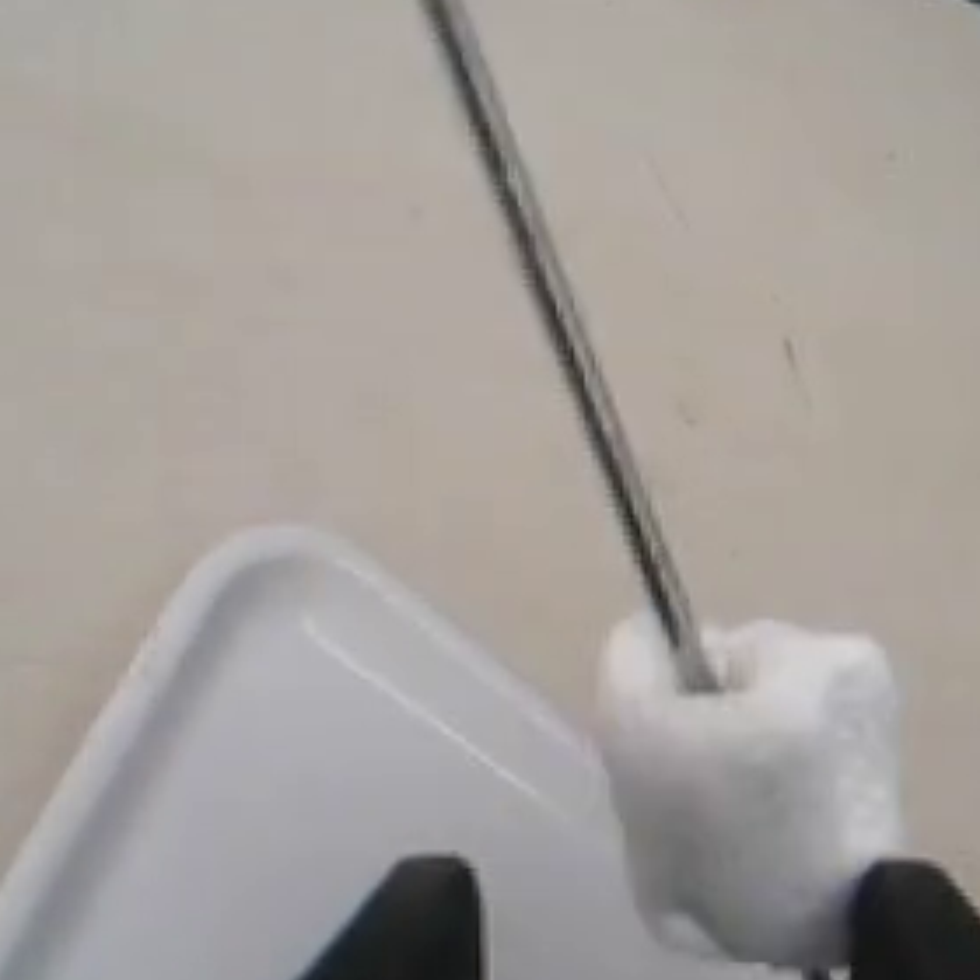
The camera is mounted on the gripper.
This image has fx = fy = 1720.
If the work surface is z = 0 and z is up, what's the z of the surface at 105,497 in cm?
0.0
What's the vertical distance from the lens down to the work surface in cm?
27.3
